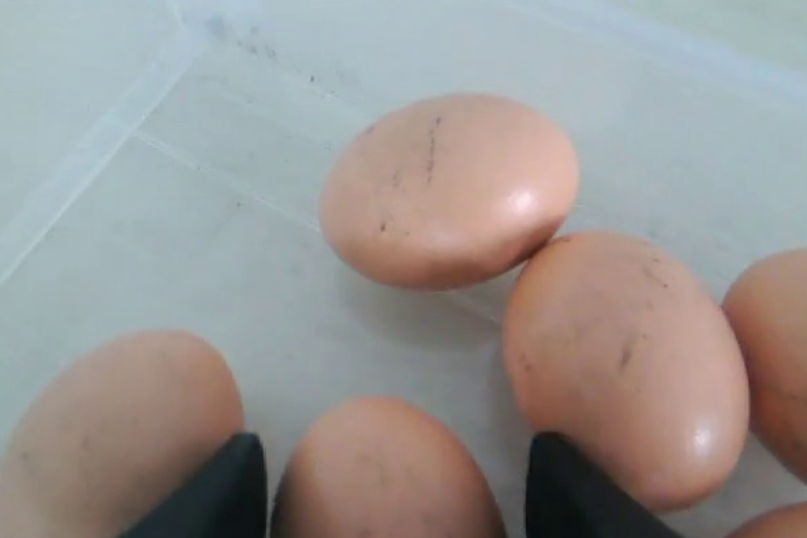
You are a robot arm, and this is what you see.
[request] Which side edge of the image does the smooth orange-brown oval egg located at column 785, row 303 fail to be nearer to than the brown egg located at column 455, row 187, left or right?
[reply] left
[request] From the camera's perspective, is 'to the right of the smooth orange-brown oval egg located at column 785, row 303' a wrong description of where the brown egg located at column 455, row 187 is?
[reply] yes
